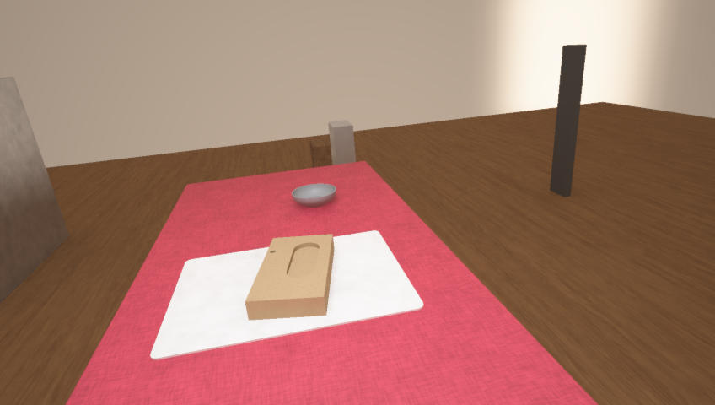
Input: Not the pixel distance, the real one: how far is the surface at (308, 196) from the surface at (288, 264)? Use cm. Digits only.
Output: 38
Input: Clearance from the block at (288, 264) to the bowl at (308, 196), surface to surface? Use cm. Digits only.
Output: 20
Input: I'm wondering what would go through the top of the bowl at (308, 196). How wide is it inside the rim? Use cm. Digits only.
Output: 10
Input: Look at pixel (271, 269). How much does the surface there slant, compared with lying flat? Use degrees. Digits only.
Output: 0
